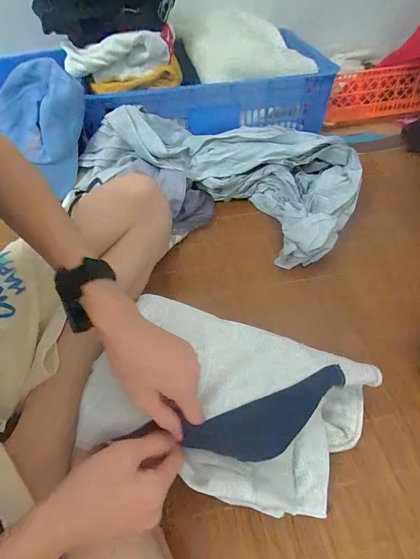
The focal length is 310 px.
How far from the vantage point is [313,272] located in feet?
1.884

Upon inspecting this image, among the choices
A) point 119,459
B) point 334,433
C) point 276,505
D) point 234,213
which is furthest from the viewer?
point 234,213

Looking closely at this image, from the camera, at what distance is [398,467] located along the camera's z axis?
0.387 metres

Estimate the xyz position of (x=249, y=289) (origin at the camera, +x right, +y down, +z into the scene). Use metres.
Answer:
(0.073, 0.019, 0.565)

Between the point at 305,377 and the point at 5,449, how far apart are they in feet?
1.216

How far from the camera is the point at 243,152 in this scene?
2.073ft

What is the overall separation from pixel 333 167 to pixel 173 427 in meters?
0.599

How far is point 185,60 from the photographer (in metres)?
0.858

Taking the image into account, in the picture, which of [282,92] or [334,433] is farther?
[282,92]

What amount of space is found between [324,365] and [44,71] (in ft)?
2.428

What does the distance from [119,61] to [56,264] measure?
2.148 ft

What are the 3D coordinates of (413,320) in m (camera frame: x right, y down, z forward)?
(0.341, 0.068, 0.510)

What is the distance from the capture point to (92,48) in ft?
2.337

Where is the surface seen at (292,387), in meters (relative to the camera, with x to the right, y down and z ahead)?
(0.098, 0.130, 0.364)

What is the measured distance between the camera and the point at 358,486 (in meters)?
0.378

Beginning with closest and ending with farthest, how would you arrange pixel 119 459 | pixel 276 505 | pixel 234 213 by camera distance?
pixel 119 459, pixel 276 505, pixel 234 213

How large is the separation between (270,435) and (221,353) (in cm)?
10.6

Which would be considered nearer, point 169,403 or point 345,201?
point 169,403

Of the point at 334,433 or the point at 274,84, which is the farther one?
the point at 274,84

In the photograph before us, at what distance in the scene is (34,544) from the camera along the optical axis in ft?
0.764

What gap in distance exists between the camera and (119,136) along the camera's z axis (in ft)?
2.120

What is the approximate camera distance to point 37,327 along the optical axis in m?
0.412

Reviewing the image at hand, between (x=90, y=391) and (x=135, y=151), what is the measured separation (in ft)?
1.639
